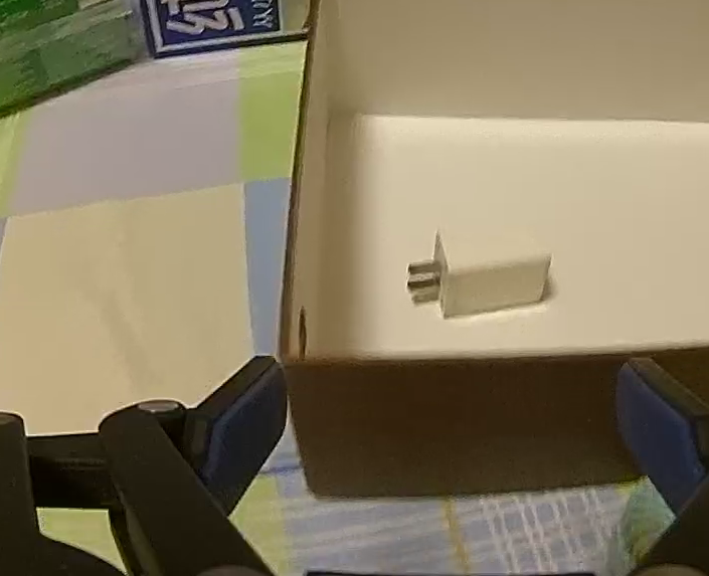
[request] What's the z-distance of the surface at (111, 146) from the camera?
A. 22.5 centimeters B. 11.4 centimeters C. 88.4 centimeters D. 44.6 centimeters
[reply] D
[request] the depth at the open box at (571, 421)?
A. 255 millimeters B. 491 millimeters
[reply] A
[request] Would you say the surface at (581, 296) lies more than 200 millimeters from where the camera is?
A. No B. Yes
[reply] B
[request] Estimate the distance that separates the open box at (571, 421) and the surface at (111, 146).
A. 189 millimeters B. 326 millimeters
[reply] B
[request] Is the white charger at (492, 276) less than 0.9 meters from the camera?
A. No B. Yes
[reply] B
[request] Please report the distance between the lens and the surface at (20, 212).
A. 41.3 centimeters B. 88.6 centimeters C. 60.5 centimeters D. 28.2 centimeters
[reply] A
